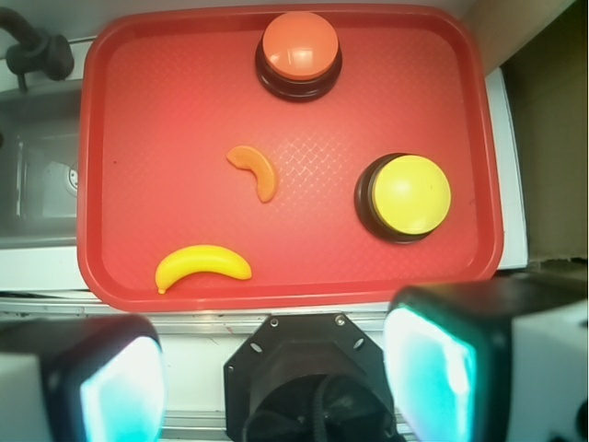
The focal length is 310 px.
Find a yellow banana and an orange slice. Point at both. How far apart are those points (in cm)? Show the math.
Yellow banana: pixel (202, 266), depth ≈ 27.7 cm
Orange slice: pixel (255, 171), depth ≈ 29.5 cm
Offset in the image plane ≈ 10.1 cm
Depth offset = 29.5 − 27.7 = 1.8 cm
Total distance = √(offset in the image plane² + depth offset²) = √(10.1² + 1.8²) = 10.3 cm
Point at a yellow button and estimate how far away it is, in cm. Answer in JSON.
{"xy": [410, 193], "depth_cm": 26.6}
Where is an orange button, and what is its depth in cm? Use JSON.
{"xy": [298, 46], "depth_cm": 27.2}
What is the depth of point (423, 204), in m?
0.266
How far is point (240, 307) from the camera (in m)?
0.282
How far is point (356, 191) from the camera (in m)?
0.296
